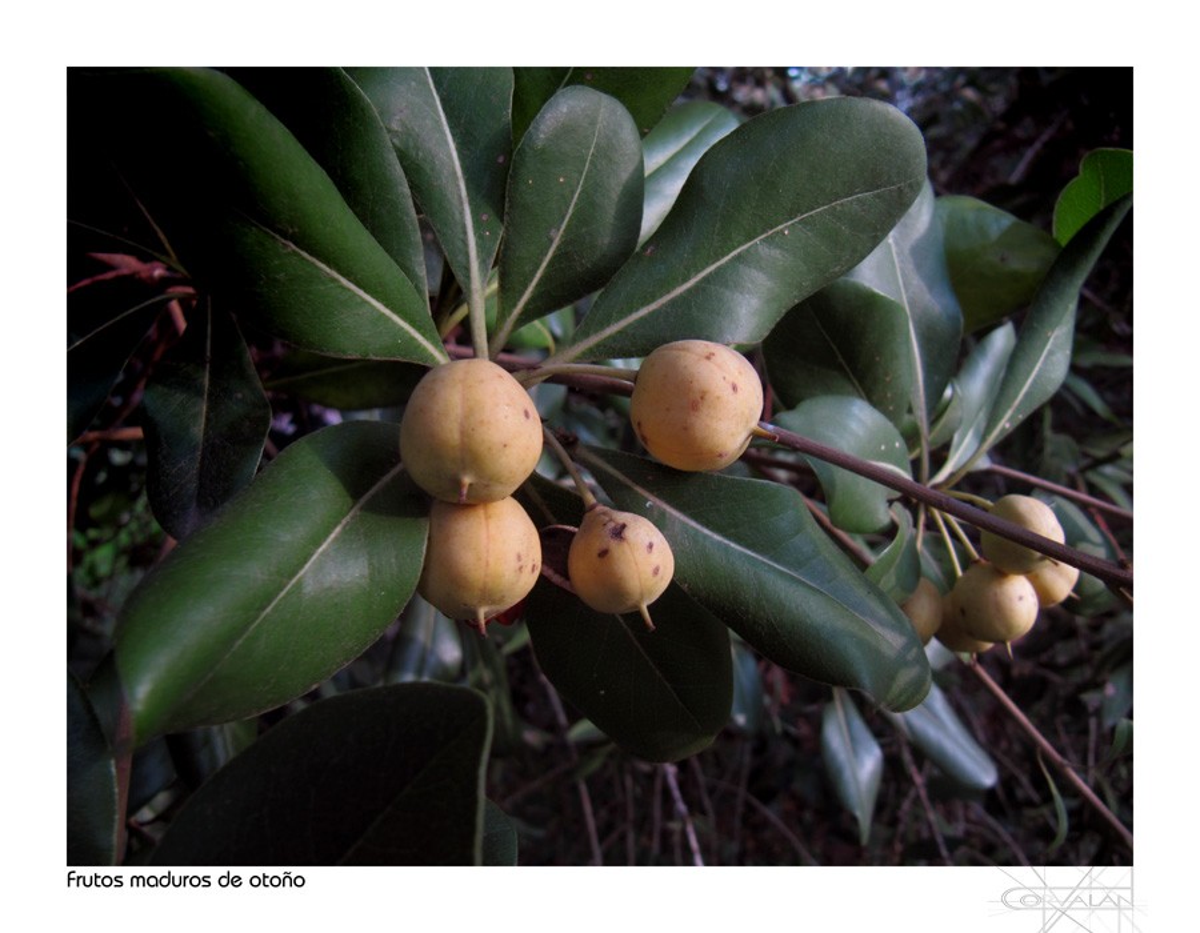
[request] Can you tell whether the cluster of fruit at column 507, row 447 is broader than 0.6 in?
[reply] Yes.
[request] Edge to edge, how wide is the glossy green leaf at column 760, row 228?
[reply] 0.8 in.
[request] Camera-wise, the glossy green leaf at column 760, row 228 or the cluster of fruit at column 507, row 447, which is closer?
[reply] The cluster of fruit.
